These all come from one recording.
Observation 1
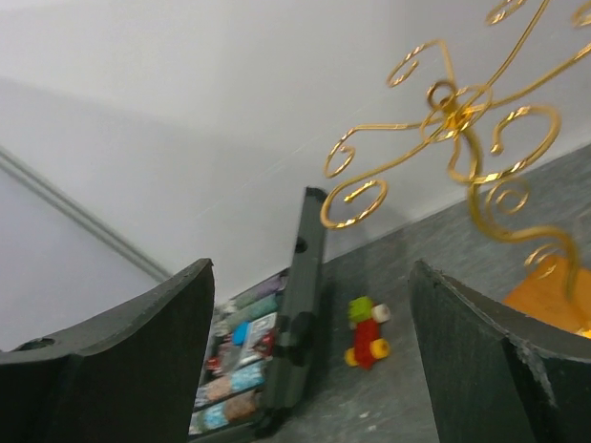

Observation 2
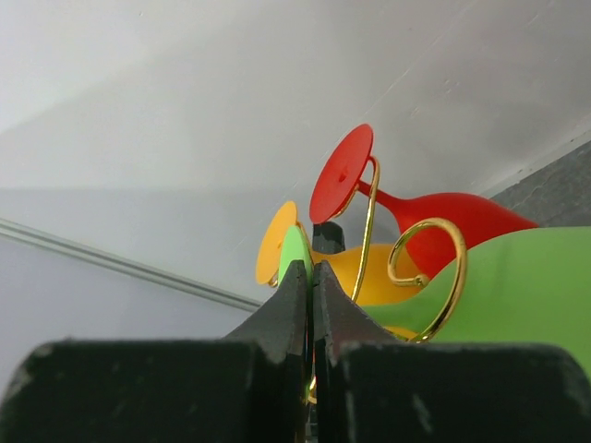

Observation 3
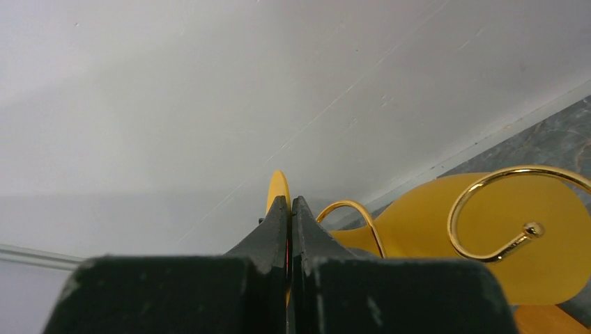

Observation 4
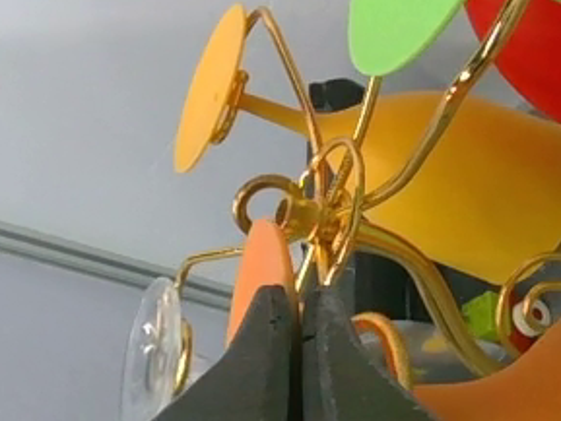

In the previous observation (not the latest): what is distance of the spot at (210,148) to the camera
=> 48.2 cm
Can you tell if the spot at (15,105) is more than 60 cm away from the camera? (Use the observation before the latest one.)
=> no
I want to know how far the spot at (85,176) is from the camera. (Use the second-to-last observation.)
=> 52.6 cm
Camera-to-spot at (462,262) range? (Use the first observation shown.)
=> 62.2 cm
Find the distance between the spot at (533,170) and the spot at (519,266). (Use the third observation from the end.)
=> 45.3 cm
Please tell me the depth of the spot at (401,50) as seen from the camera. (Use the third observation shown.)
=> 35.8 cm
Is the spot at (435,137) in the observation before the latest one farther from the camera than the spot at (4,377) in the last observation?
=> no
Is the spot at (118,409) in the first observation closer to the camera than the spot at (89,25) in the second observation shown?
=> yes
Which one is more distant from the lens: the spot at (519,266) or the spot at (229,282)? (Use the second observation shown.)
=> the spot at (229,282)
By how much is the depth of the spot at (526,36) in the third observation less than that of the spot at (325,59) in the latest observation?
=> 39.5 cm
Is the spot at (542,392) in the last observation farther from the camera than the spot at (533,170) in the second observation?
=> no
